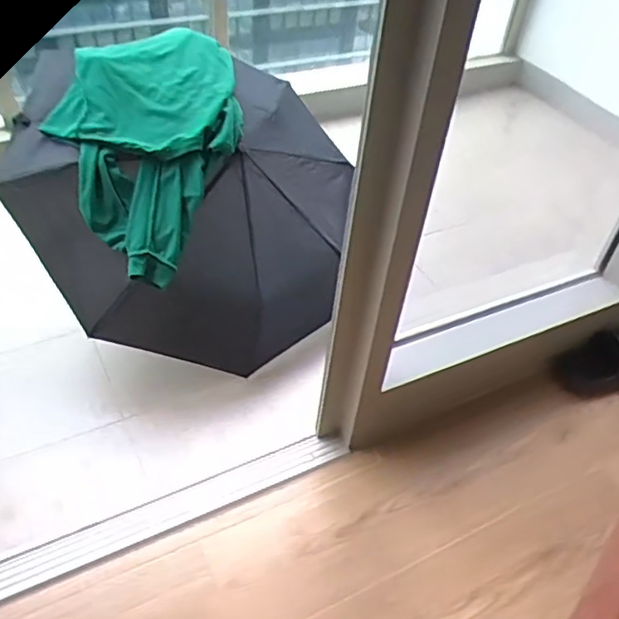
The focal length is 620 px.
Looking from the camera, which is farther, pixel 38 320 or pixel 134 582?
pixel 38 320

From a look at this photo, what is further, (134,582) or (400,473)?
(400,473)

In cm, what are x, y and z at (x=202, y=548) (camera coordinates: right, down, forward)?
(-19.4, 43.2, 112.7)

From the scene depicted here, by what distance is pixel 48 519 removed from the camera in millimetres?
1128

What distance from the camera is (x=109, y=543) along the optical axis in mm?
1101

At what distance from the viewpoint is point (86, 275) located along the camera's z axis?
48.81 inches

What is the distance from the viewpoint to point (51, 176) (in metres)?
1.148

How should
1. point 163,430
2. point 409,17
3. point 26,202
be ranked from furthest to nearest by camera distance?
point 163,430
point 26,202
point 409,17

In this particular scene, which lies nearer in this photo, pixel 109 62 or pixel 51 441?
pixel 109 62

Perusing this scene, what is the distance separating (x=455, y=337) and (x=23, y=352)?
903 mm

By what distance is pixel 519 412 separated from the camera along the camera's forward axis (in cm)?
144.0

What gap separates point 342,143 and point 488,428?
1242mm

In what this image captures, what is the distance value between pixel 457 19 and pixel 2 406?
3.545 ft

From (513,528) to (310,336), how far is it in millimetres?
599

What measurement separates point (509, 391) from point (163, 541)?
0.832 metres

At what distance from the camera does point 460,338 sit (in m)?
1.343

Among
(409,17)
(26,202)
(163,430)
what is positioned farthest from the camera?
(163,430)

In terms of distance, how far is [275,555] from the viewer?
1.135 meters

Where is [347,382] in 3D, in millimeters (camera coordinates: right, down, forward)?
(76, 147, 1263)

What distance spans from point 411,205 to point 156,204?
554 millimetres

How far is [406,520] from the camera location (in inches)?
47.52

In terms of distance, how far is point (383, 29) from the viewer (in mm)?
707

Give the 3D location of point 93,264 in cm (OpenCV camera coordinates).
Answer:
(-42.4, -8.9, 122.6)
